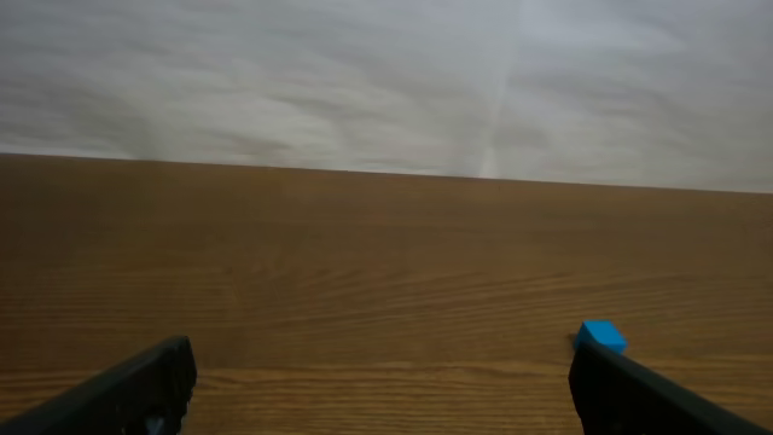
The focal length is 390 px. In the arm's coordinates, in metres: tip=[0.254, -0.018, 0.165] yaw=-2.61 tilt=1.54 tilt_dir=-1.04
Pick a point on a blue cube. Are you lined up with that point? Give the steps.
Blue cube: pixel (599, 331)
Spot straight below the gripper: below the image
Offset right in the image ≈ 0.193 m
Offset up in the image ≈ 0.190 m
Image right, in the arm's axes = (cos(yaw), sin(yaw)) = (cos(-2.61), sin(-2.61)) = (-0.862, -0.507)
Image up, in the arm's axes = (-sin(yaw), cos(yaw)) = (0.507, -0.862)
Move = offset right × image right + offset up × image up = 0.193 × (-0.862, -0.507) + 0.190 × (0.507, -0.862) = (-0.070, -0.262) m
Goal = tip + move = (0.254, -0.018) + (-0.070, -0.262) = (0.184, -0.280) m
Length of the move = √((-0.070)² + (-0.262)²) = 0.271 m
Lined up (within 0.02 m)? 0.271 ≥ 0.02, so no
